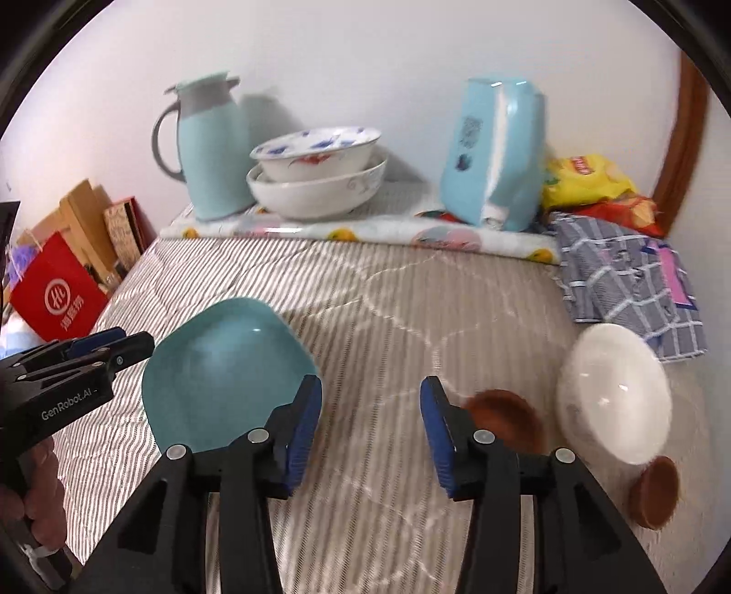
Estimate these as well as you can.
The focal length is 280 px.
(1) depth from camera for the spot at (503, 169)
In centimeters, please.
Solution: 23.0 centimeters from the camera.
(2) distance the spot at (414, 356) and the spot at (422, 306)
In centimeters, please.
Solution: Somewhere around 5.7 centimeters.
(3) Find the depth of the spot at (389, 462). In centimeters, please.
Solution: 18.2 centimeters from the camera.
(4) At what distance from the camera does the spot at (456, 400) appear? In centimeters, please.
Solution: Its depth is about 21.0 centimeters.
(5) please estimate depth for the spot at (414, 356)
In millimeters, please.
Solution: The depth is 239 millimeters.
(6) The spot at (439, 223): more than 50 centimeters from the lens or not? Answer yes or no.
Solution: no
